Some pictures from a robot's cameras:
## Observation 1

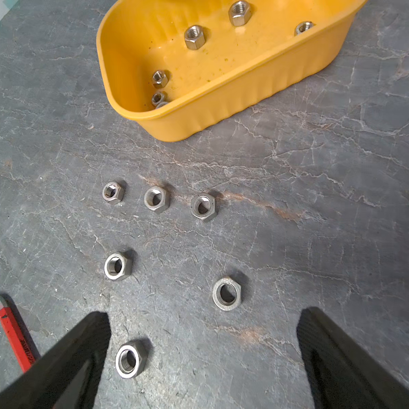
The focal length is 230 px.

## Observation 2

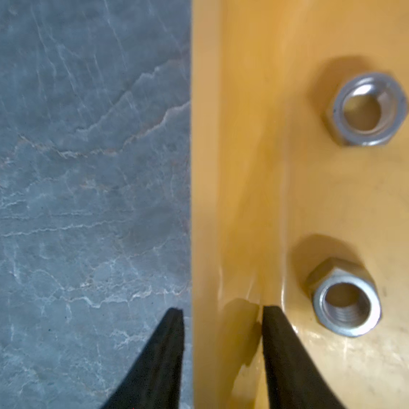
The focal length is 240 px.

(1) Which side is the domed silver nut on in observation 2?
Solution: right
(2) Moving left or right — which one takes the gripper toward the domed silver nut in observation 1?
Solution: left
